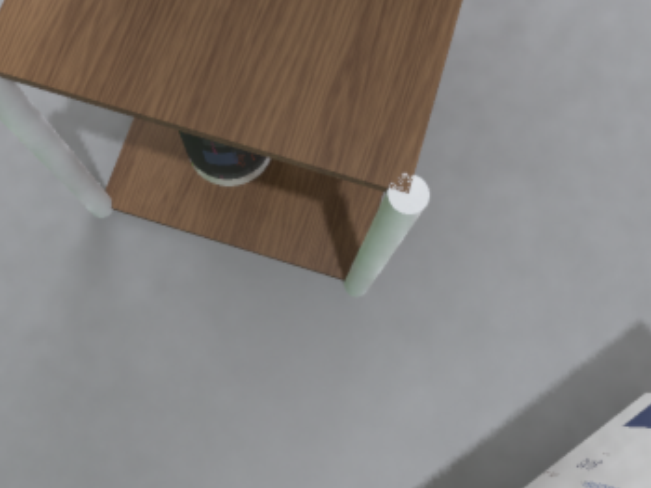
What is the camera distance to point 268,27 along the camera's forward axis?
30.0 cm

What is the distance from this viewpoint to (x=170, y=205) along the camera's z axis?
49.8cm

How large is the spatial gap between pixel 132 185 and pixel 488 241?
0.242 meters

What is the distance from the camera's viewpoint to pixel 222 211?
1.637 feet

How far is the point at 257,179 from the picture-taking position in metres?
0.505

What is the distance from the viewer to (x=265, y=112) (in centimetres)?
29.2

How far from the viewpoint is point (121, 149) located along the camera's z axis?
0.504 meters

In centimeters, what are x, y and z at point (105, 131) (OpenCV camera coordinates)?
(-15.3, -7.8, 51.3)

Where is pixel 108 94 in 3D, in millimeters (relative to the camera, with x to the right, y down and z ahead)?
(-85, -59, 290)

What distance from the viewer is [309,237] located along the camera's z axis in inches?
19.62

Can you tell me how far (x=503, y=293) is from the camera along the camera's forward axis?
504mm

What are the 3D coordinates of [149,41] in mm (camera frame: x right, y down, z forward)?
(-71, -81, 296)

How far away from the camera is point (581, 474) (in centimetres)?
43.3
